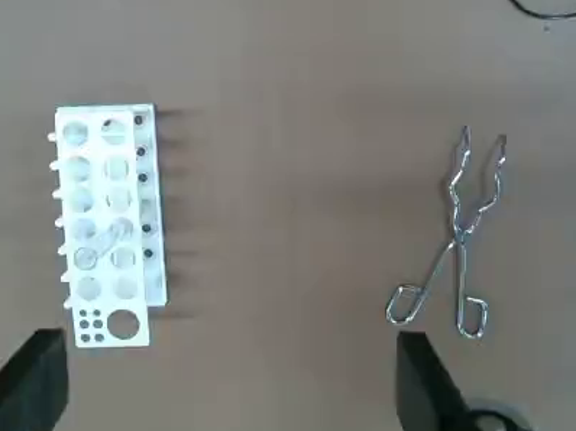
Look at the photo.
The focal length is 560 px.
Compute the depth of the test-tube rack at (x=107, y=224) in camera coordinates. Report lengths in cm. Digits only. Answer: 50.8
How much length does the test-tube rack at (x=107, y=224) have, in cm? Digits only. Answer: 22.3
